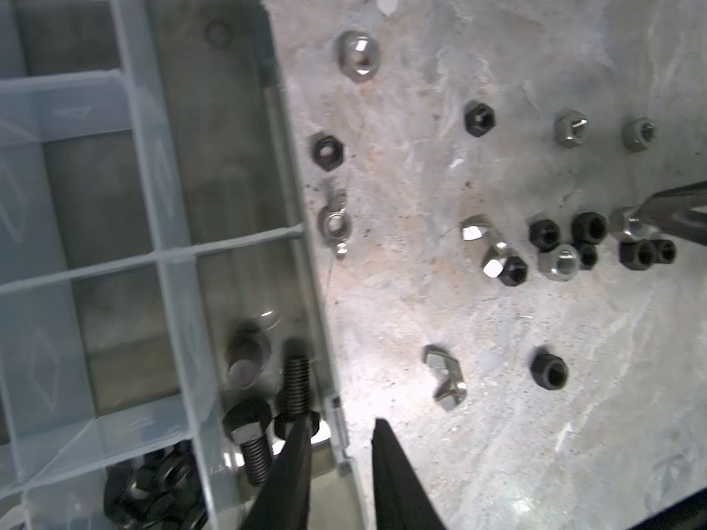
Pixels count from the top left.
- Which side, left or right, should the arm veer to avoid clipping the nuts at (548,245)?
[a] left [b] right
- a
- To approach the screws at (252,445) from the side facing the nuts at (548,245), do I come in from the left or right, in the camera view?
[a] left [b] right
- b
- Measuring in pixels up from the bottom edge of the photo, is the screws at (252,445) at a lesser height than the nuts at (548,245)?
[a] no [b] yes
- b
